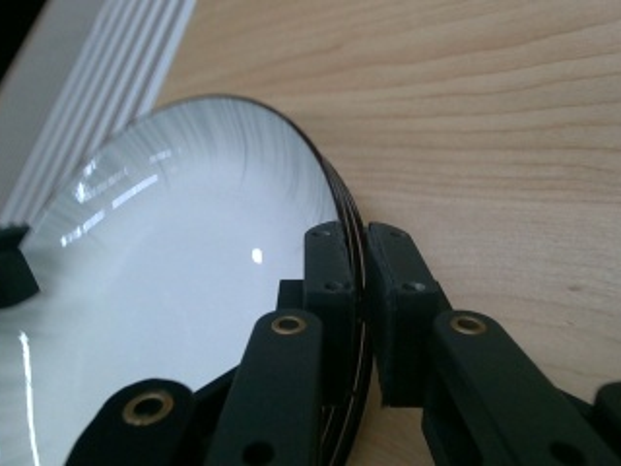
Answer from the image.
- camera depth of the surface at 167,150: 8in
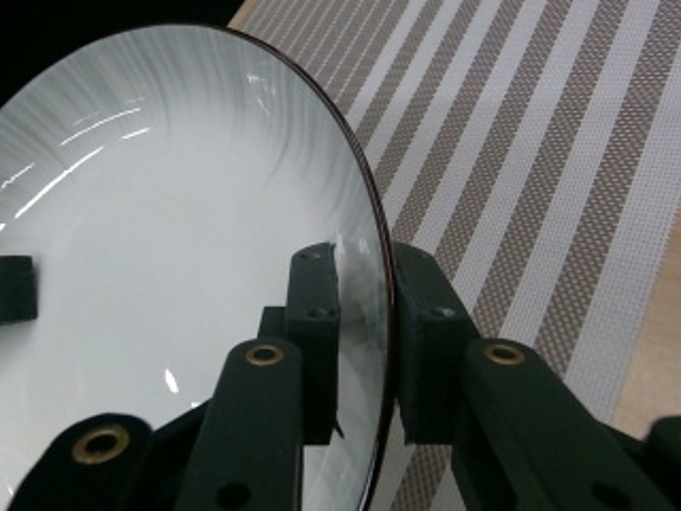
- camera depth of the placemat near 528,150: 7in
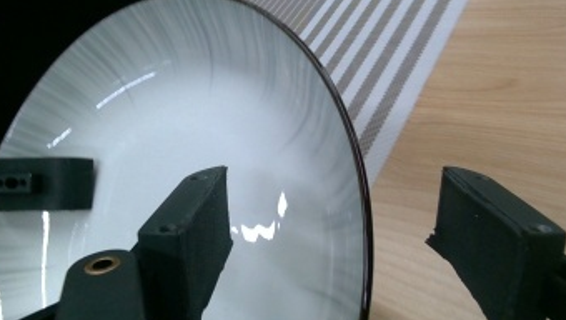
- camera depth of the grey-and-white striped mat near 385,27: 12in
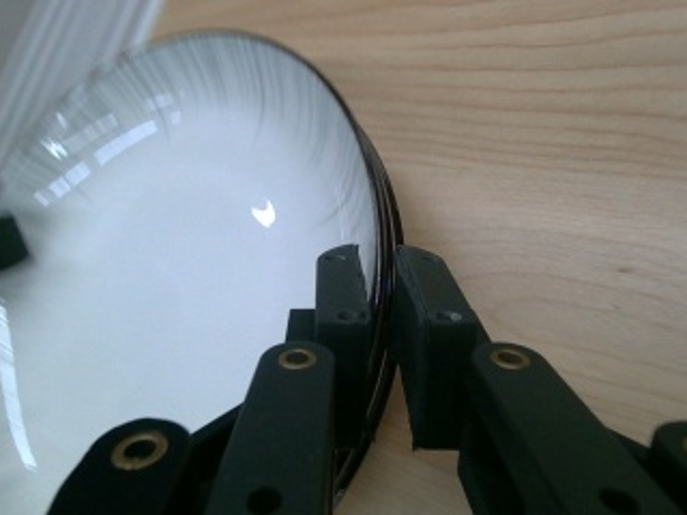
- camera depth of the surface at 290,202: 6in
